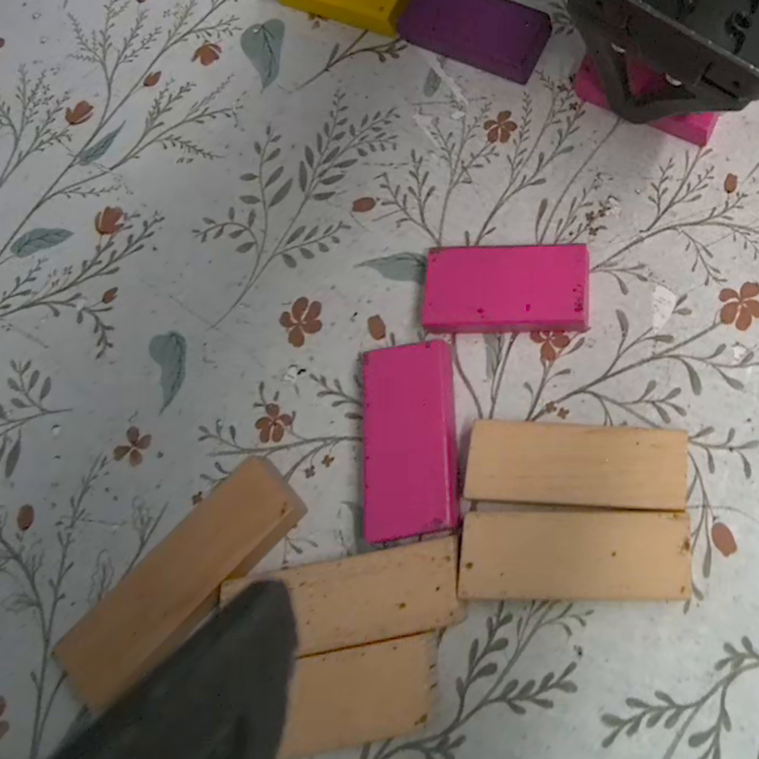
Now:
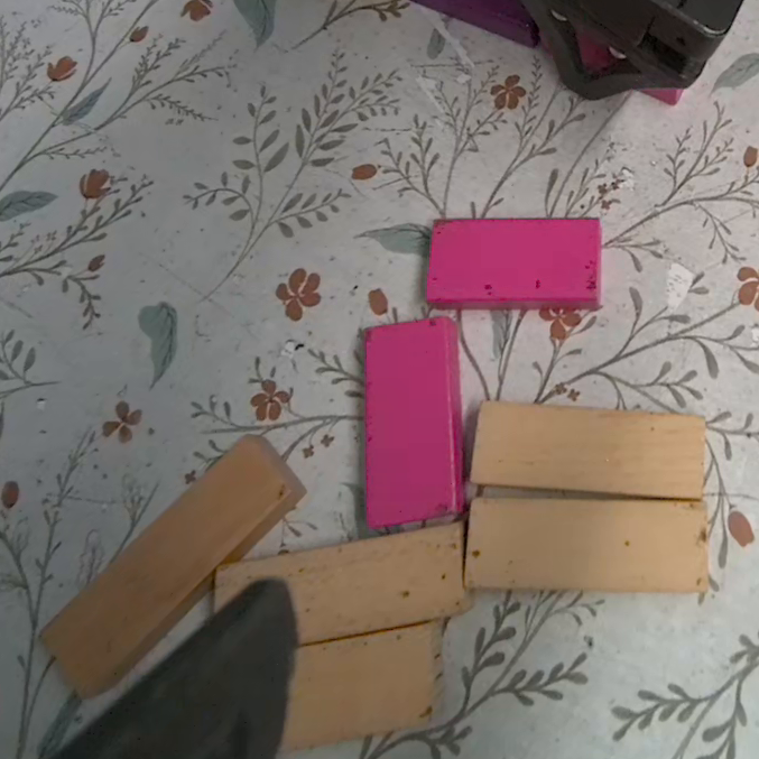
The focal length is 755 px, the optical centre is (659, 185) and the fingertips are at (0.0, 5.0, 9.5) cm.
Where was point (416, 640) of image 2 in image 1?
[412, 650]
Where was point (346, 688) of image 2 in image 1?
[345, 697]
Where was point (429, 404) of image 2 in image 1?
[424, 424]
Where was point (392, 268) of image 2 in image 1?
[390, 295]
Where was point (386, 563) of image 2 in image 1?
[383, 576]
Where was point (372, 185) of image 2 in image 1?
[371, 217]
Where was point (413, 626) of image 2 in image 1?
[408, 636]
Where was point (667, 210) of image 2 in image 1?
[652, 235]
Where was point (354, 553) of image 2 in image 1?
[353, 567]
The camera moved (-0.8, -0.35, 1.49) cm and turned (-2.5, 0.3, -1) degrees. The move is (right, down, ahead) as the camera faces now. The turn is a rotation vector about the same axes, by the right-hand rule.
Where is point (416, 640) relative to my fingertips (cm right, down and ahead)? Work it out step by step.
Match in image 1: (412, 650)
Lens distortion: small
Without the rotation = (412, 650) rotated by (2.5, -0.3, 1) degrees = (406, 602)
Disparity in y = 602 - 640 = -38 px
Pixels from centre = 602 - 185 = 417 px
Depth = (focal length * move down - pixels from centre * move ahead) / disparity = (755 * (-0.35) - 417 * 1.49) / (-38) = (-264.25 - 621.33) / (-38) = -885.58 / (-38) = 23.3 cm
Right of the camera: about -7.5 cm
Down from the camera: about 13.2 cm
From the fingertips = (right, down, depth) - fingertips = (-7.5, 13.2, 23.3) - (0.0, 5.0, 9.5) = (-7.5, 8.2, 13.8) cm
Between the fingers? no
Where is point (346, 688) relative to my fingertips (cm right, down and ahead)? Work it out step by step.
Match in image 1: (345, 697)
Lens distortion: small
Without the rotation = (345, 697) rotated by (2.5, -0.3, 1) degrees = (341, 646)
Disparity in y = 646 - 688 = -42 px
Pixels from centre = 646 - 185 = 461 px
Depth = (focal length * move down - pixels from centre * move ahead) / disparity = (755 * (-0.35) - 461 * 1.49) / (-42) = (-264.25 - 686.89) / (-42) = -951.14 / (-42) = 22.6 cm
Right of the camera: about -9.4 cm
Down from the camera: about 14.2 cm
From the fingertips = (right, down, depth) - fingertips = (-9.4, 14.2, 22.6) - (0.0, 5.0, 9.5) = (-9.4, 9.2, 13.1) cm
Between the fingers? no
